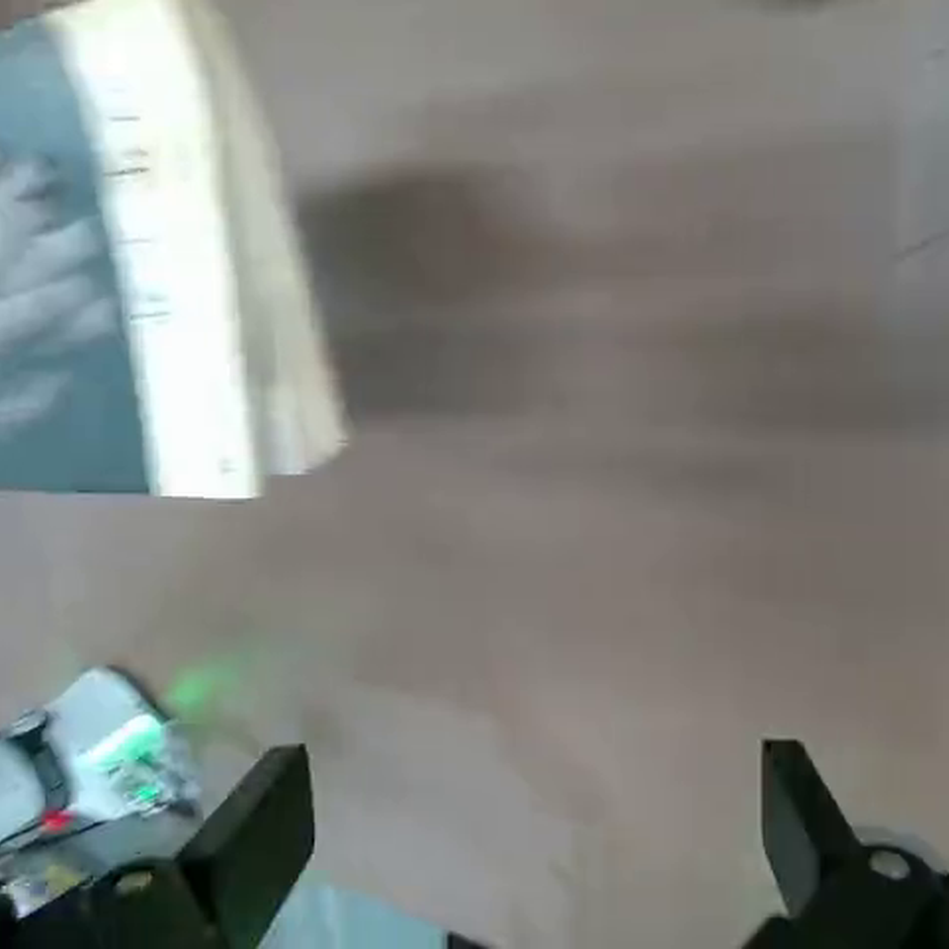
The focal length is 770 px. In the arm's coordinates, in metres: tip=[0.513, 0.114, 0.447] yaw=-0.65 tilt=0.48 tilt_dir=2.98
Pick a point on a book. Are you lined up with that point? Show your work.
Book: pixel (137, 335)
Where the gripper would land: (836, 366)
Gap right in the image ≈ -0.278 m
Gap up in the image ≈ 0.052 m
Image right, in the arm's axes = (cos(yaw), sin(yaw)) = (cos(-0.65), sin(-0.65)) = (0.796, -0.605)
Image up, in the arm's axes = (-sin(yaw), cos(yaw)) = (0.605, 0.796)
Move = gap right × image right + gap up × image up = -0.278 × (0.796, -0.605) + 0.052 × (0.605, 0.796) = (-0.190, 0.210) m
Goal = tip + move = (0.513, 0.114) + (-0.190, 0.210) = (0.323, 0.324) m
Distance to move = √((-0.190)² + 0.210²) = 0.283 m
Lined up (within 0.02 m)? 0.283 ≥ 0.02, so no
